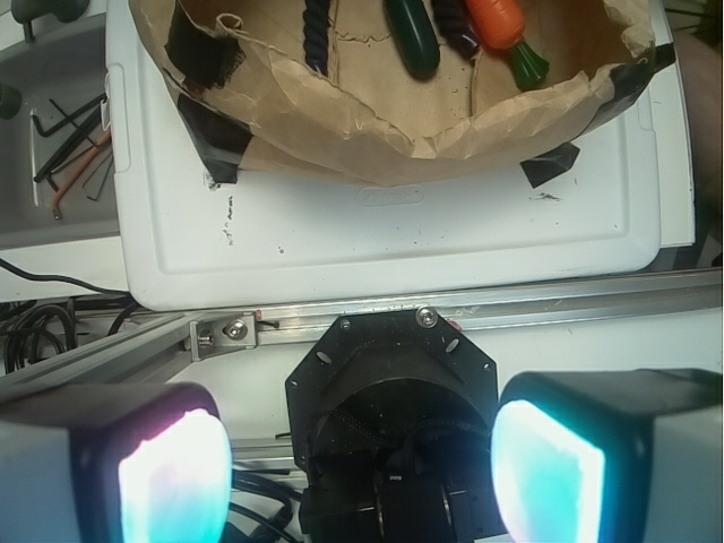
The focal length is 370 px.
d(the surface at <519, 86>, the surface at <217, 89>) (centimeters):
22
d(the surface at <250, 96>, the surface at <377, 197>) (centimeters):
15
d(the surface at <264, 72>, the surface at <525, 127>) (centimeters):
11
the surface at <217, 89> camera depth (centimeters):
16
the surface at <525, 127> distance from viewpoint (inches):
6
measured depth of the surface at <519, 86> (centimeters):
26
